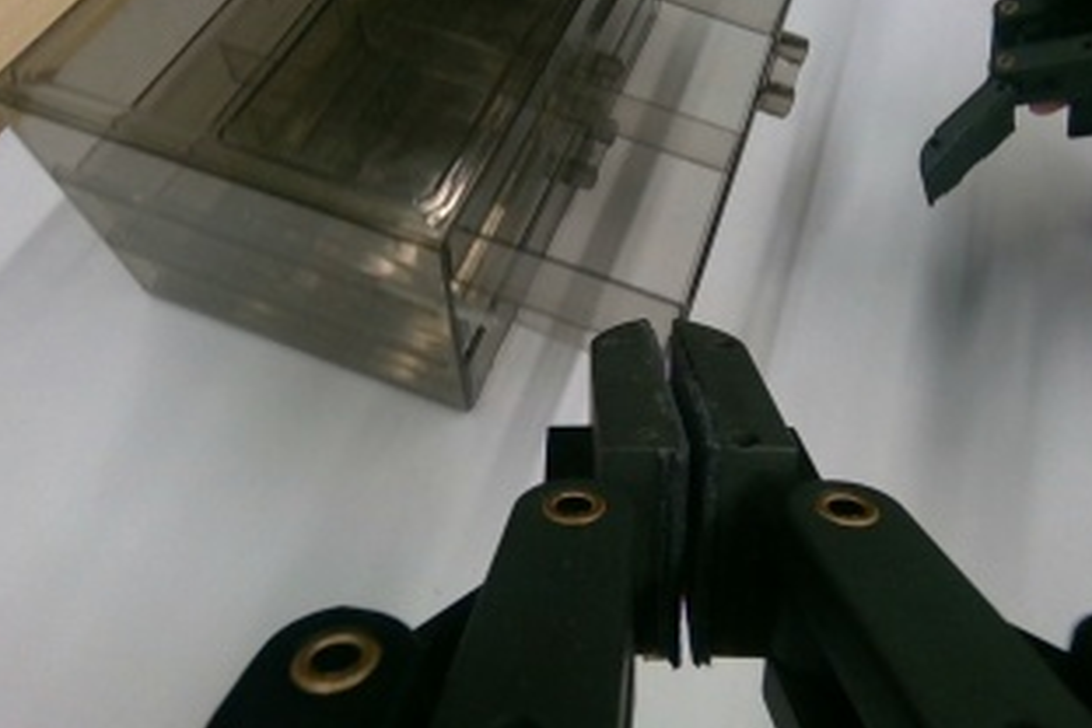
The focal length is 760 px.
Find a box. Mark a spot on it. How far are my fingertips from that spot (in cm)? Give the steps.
Where the fingertips would meet: at (659, 386), depth ≈ 11.4 cm
Box: at (526, 103), depth ≈ 21.9 cm
Ahead = object depth - fingertip depth = 21.9 - 11.4 = 10.5 cm
Right of the fingertips ≈ -2.9 cm
Down from the fingertips ≈ -7.5 cm
Distance = √(ahead² + right² + down²) = √(10.5² + (-2.9)² + (-7.5)²) = 13.2 cm
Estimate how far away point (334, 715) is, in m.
0.051
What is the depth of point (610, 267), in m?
0.312
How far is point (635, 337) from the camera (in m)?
0.116
